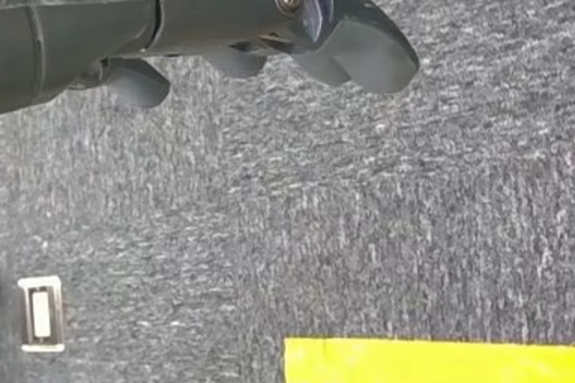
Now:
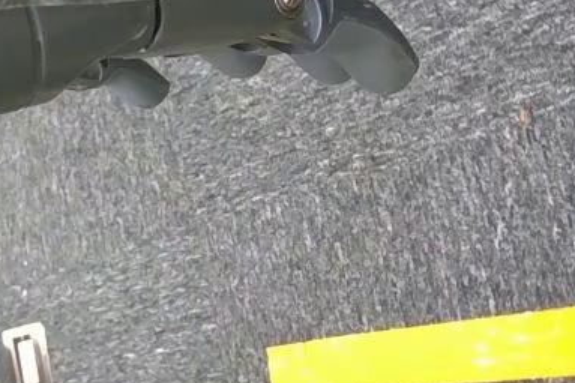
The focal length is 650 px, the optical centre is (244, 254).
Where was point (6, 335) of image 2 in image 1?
[22, 284]
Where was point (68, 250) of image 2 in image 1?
[93, 208]
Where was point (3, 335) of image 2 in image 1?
[19, 283]
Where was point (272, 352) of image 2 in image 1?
[290, 343]
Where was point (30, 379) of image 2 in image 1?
[42, 331]
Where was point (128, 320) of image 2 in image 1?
[146, 288]
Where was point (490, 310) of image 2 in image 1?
[522, 337]
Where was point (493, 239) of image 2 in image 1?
[536, 266]
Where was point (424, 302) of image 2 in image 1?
[454, 319]
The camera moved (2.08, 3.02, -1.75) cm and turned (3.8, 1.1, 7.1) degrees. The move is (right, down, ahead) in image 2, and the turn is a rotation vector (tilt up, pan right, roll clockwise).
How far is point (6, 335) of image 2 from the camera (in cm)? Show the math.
Match in image 1: (22, 284)
Lens distortion: small
Without the rotation = (22, 284) rotated by (-3.8, -1.1, -7.1) degrees = (15, 356)
Shift in y = 356 - 335 = 21 px
Pixels from centre = 356 - 254 = 102 px
Depth = (focal length * move down - pixels from centre * move ahead) / shift = (650 * 3.02 - 102 * (-1.75)) / 21 = (1963 - (-178.5)) / 21 = 2141.5 / 21 = 102.0 cm
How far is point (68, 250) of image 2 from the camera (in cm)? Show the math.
Match in image 1: (93, 208)
Lens distortion: small
Without the rotation = (93, 208) rotated by (-3.8, -1.1, -7.1) degrees = (78, 271)
Shift in y = 271 - 250 = 21 px
Pixels from centre = 271 - 254 = 17 px
Depth = (focal length * move down - pixels from centre * move ahead) / shift = (650 * 3.02 - 17 * (-1.75)) / 21 = (1963 - (-29.75)) / 21 = 1992.75 / 21 = 94.9 cm
